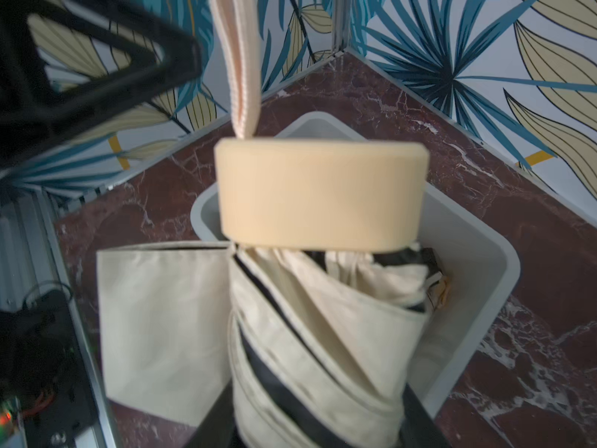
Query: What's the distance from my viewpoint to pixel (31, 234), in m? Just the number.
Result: 0.470
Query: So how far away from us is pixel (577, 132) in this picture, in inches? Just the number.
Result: 14.2
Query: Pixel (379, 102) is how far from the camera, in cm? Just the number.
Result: 53.5
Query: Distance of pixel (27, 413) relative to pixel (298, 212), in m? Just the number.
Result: 0.493
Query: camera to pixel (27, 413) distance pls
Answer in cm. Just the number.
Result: 34.1
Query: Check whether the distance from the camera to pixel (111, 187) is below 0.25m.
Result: no
